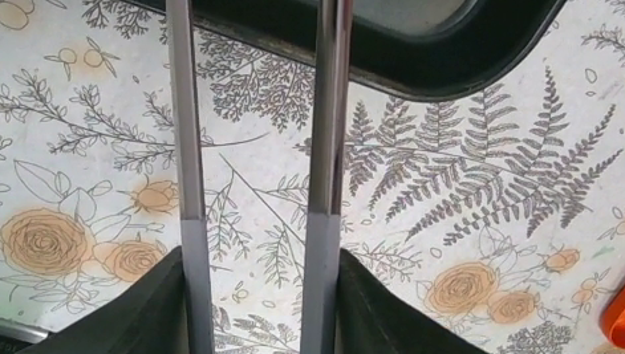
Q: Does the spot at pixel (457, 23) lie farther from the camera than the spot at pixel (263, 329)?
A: No
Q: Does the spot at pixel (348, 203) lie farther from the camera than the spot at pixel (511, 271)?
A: No
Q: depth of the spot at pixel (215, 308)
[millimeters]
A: About 290 mm.
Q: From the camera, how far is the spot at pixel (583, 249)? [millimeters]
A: 319 mm from the camera.
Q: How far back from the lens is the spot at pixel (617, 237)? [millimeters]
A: About 319 mm.
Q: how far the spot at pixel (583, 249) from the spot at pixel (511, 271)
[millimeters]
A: I'd say 41 mm.
